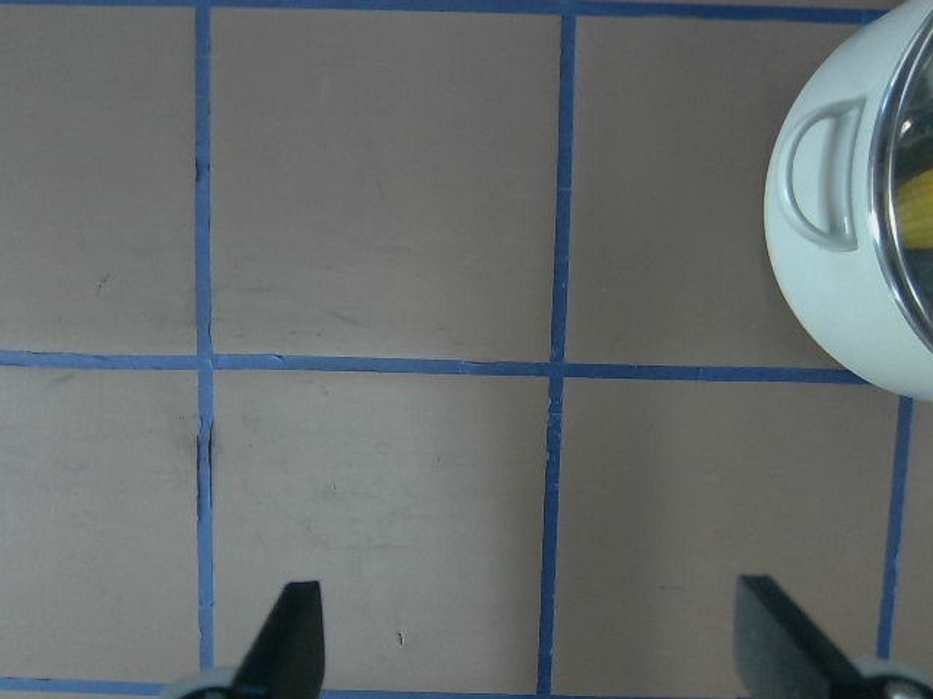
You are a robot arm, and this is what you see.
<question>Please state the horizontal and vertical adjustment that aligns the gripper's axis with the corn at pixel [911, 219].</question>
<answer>Right by 234 millimeters; up by 108 millimeters</answer>
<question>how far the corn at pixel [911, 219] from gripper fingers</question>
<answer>Approximately 343 millimeters</answer>
